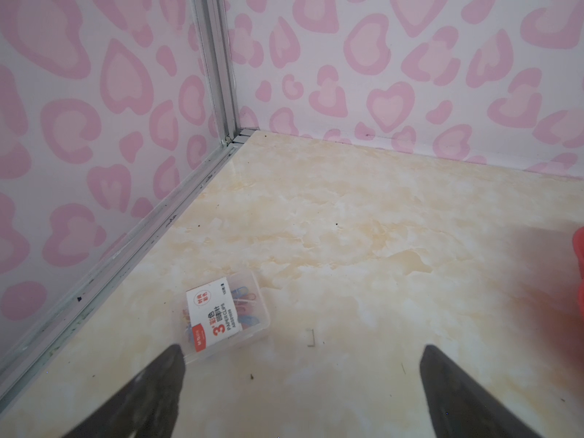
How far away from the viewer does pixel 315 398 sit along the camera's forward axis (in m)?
0.169

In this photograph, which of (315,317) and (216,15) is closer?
(315,317)

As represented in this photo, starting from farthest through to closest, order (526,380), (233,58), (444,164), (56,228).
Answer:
1. (233,58)
2. (444,164)
3. (56,228)
4. (526,380)

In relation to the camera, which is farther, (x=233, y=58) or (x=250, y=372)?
(x=233, y=58)

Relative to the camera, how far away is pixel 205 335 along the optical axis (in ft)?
0.569

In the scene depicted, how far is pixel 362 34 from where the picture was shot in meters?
0.356

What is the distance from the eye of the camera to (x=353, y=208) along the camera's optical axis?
30.5 cm

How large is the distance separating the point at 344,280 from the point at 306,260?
4.2cm

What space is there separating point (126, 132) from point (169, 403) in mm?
320

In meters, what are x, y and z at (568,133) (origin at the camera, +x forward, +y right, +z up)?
(0.349, 0.412, 0.118)

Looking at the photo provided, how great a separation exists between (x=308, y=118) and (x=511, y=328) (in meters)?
0.396

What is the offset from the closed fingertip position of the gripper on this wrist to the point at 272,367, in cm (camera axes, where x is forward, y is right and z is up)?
(8.9, -1.7, -5.2)

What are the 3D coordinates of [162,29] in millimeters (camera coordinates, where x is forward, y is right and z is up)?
(332, -171, 235)

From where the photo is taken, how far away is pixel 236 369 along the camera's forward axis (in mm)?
182

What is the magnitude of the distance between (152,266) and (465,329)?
0.288 meters

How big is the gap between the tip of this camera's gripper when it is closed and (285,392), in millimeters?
100

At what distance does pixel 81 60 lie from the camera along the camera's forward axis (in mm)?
253

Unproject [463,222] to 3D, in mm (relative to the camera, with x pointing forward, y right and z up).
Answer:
(286, 206, -4)

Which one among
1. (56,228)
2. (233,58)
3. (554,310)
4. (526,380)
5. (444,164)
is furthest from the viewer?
(233,58)

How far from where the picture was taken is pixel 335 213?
300mm

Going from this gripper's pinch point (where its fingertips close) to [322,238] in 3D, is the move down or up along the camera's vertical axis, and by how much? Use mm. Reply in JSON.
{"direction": "up", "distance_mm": 31}

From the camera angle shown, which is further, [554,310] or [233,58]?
[233,58]

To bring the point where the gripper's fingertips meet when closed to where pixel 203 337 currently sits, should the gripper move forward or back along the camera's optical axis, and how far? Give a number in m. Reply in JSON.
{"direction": "forward", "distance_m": 0.079}

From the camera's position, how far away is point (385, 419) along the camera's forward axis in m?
0.160

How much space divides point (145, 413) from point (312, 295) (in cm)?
16.2

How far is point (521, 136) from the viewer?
0.368 m

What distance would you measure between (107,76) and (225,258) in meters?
0.232
